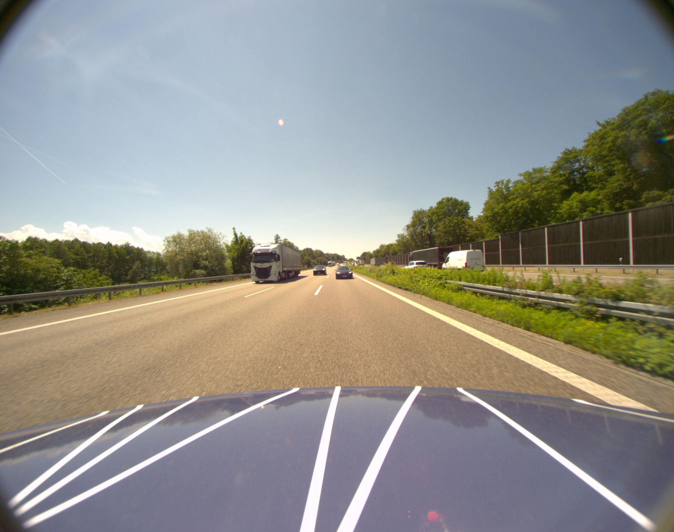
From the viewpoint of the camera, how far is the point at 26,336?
635 centimetres

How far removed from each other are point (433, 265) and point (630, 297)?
19.3m

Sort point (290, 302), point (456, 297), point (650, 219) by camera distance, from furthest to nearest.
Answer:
point (650, 219) > point (290, 302) > point (456, 297)

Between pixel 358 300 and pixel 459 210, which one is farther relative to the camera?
pixel 459 210

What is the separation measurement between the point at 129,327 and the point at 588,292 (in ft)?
38.6

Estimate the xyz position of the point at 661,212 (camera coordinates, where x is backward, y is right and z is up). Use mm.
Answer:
(-18384, 25128, 4335)

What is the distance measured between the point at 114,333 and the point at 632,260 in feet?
113

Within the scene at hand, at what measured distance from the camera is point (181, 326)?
274 inches

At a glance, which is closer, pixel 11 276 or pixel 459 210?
pixel 11 276

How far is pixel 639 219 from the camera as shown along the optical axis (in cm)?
1975

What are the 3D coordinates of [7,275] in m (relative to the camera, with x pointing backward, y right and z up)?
(-10.95, -15.29, -0.31)

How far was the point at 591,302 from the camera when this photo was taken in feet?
15.9

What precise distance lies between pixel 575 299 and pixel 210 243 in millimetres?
32224

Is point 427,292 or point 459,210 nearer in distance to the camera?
point 427,292

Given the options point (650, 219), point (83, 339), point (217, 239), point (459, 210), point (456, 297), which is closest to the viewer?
point (83, 339)

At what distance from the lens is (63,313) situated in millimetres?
9823

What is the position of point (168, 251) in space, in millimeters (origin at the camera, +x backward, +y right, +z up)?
(-26890, -19344, 1936)

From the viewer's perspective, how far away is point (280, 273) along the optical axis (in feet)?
81.9

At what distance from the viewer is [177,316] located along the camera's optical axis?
8.49 metres

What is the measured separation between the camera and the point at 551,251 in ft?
92.0

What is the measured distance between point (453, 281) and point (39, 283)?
2020 cm

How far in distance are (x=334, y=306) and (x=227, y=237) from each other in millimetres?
27000

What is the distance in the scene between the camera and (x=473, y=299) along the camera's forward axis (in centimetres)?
918
